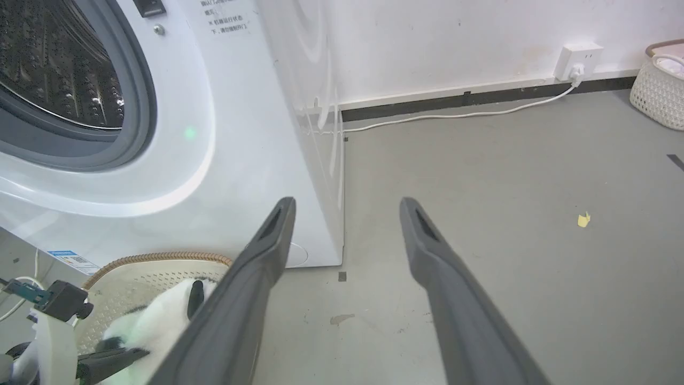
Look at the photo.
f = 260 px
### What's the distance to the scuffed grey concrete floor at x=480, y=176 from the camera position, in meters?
0.645m

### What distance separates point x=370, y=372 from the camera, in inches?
16.5in

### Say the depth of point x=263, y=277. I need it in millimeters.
78mm

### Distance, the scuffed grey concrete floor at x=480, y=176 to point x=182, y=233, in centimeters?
65.6cm

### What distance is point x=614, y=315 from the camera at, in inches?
15.9in

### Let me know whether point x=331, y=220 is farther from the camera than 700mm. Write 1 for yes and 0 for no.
0

